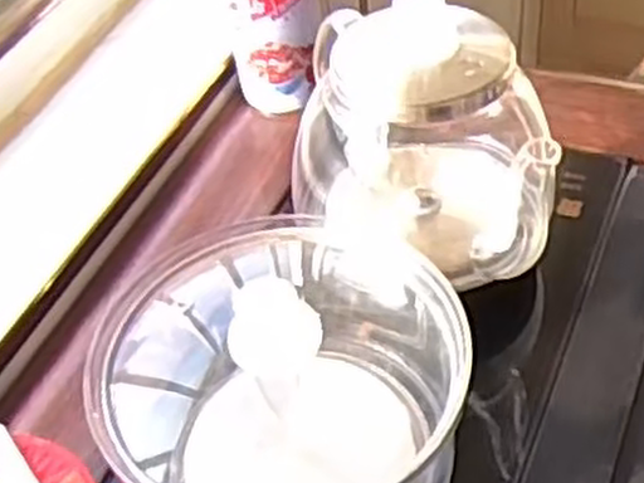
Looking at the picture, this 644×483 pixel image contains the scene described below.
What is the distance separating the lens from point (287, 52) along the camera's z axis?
2.181 feet

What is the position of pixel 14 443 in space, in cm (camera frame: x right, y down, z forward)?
(-13.7, 9.0, 43.9)

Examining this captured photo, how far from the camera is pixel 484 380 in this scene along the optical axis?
1.958ft

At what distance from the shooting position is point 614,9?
5.514 ft

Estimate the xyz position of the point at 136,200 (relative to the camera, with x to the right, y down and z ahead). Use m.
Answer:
(-0.120, -0.026, 0.647)

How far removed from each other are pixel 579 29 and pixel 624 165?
1.139 meters

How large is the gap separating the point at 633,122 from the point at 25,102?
409 mm

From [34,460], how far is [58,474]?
0.040ft

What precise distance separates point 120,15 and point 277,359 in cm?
43.8

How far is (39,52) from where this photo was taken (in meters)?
0.698

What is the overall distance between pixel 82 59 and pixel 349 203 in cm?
25.6

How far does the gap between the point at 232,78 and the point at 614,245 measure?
29.6 cm

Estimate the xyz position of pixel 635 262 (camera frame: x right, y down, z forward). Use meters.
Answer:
(0.183, 0.012, 0.575)

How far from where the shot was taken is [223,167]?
0.677 meters

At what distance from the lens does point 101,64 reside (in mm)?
722

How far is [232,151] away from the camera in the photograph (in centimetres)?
68.7

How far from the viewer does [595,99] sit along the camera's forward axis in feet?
2.197

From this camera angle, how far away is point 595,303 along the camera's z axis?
558mm
